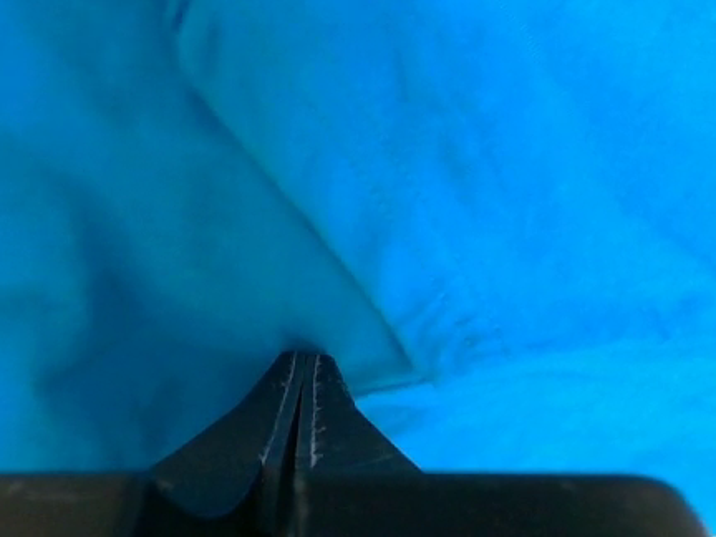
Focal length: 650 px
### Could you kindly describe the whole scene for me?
Bright blue fabric fills almost the entire view, with a folded edge running diagonally to a corner and a darker, shaded area on the left. A dark gripper with its fingers together reaches in from the bottom of the photo.

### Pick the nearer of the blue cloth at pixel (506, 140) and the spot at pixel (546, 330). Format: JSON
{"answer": "blue cloth at pixel (506, 140)"}

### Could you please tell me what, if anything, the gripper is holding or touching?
The gripper's closed tips appear to be against or just above the fabric, but it isn't clear whether they are gripping it.

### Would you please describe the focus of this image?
Rather soft and slightly blurry.

